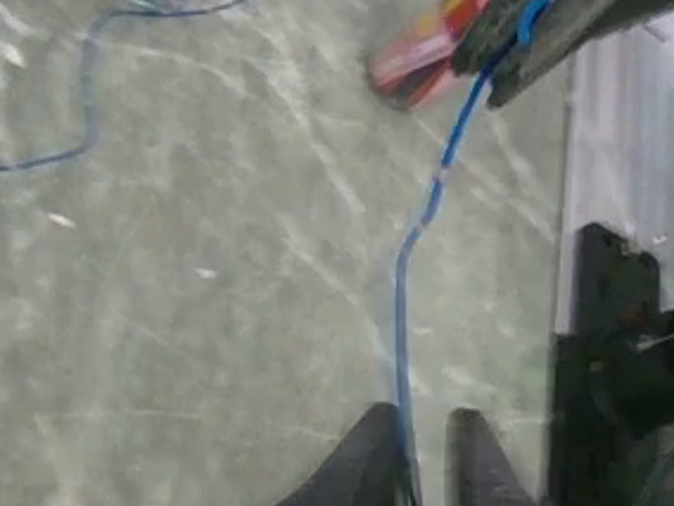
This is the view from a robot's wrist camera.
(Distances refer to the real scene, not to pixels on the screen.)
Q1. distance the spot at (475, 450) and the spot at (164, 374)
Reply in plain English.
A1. Straight line: 33.9 centimetres.

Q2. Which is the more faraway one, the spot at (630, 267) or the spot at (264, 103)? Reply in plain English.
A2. The spot at (630, 267) is more distant.

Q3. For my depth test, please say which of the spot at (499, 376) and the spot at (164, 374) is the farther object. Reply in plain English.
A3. The spot at (499, 376) is more distant.

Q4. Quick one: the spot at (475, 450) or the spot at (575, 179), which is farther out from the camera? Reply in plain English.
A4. The spot at (575, 179) is the farther one.

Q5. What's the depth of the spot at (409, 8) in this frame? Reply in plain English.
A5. Estimated at 61.3 centimetres.

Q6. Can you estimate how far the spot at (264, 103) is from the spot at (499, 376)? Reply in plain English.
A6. Somewhere around 19.1 centimetres.

